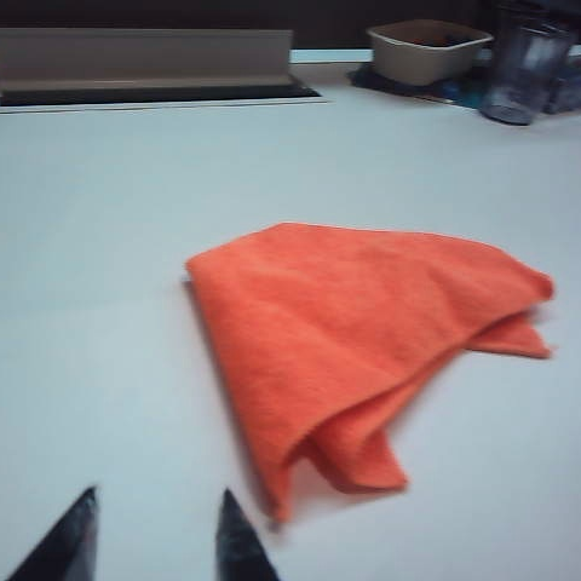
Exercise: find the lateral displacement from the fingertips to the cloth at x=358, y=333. 8.5 cm to the right
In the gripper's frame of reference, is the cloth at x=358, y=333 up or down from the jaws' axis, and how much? 8.0 cm down
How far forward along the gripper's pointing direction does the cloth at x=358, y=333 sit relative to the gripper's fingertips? 17.8 cm
